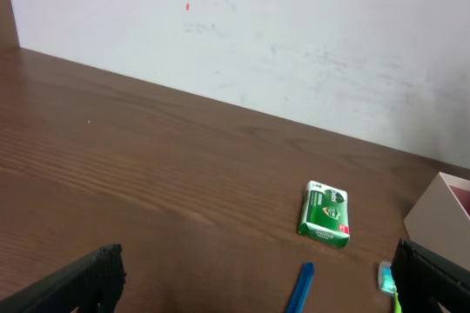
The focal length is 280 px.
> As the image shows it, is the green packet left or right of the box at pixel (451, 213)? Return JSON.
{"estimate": "left"}
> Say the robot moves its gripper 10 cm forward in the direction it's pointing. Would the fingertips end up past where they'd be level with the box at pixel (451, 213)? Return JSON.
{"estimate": false}
